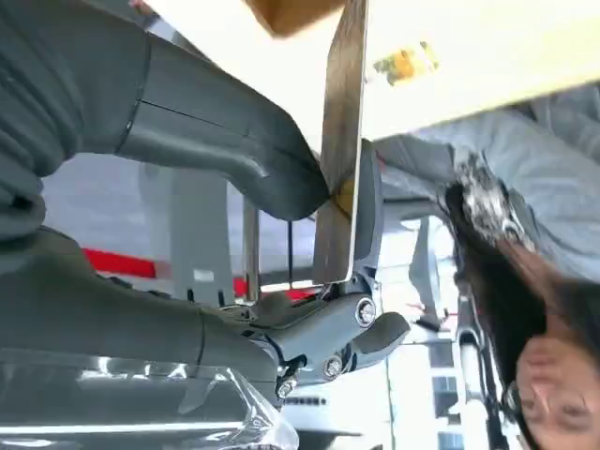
Under 50 centimeters from the camera, the surface at 481,191?

no

Which is closest to the camera between the surface at 520,174 and the surface at 468,22?

the surface at 468,22

What's the depth of the surface at 408,22 in this frame?

40.6 centimeters

